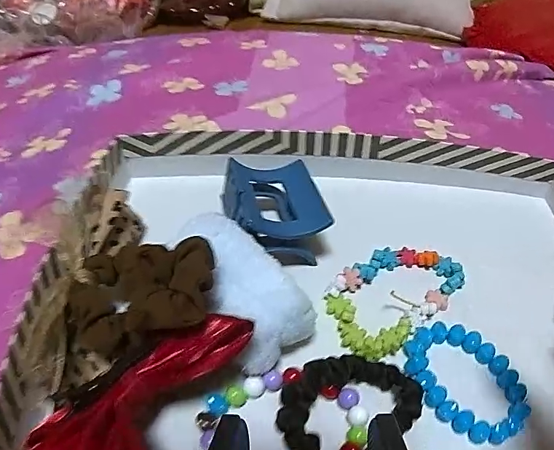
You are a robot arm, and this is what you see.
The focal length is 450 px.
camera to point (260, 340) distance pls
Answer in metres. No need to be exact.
Roughly 0.18 m
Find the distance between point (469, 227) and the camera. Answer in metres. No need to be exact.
Roughly 0.28 m
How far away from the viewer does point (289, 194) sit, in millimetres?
Roughly 257 mm
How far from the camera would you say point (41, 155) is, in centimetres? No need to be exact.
Roughly 36 cm
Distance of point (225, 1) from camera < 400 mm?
No
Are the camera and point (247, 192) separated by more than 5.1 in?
Yes
